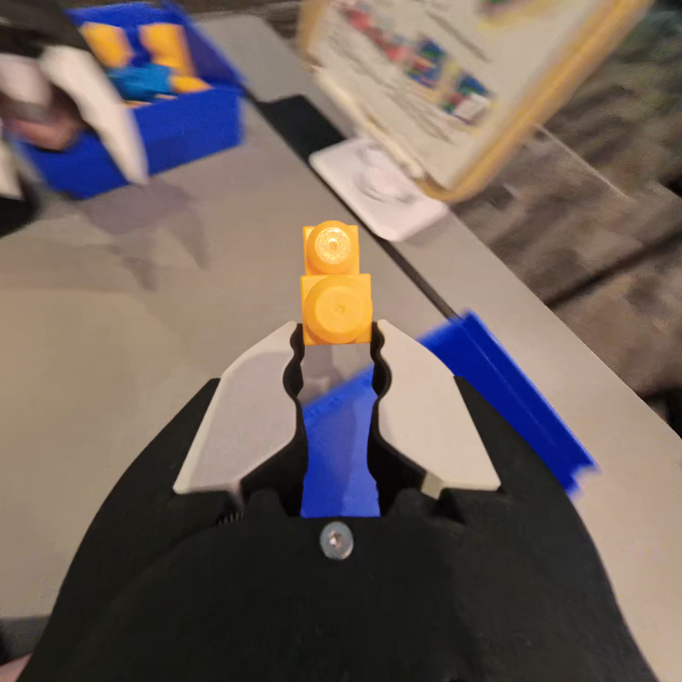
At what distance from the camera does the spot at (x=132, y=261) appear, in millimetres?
It's about 393mm away.
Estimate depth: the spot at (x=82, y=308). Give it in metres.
I'd estimate 0.358m.
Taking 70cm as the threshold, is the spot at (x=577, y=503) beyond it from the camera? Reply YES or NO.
NO
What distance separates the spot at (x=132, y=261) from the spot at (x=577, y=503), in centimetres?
The distance is about 68.6cm.
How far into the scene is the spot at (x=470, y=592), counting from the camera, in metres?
That's 0.044m.
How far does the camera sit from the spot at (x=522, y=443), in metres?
About 0.072m.
